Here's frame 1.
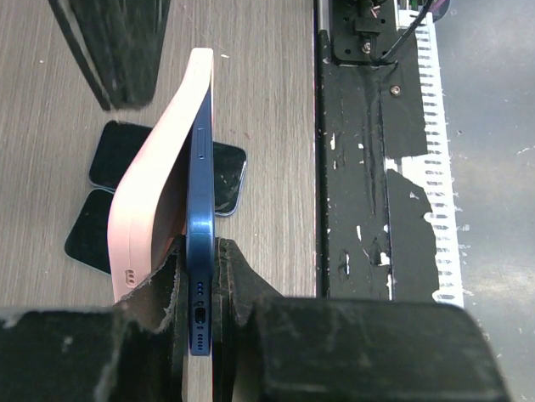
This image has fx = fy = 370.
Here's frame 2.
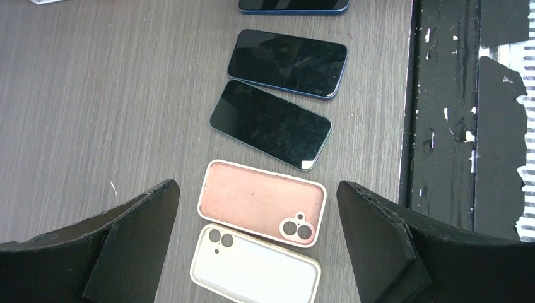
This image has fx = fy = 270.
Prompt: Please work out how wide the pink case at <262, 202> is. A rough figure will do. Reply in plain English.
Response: The width across the pink case at <262, 202> works out to 3 inches.

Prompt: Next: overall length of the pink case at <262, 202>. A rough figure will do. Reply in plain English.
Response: A ruler laid along the pink case at <262, 202> would read about 6 inches.

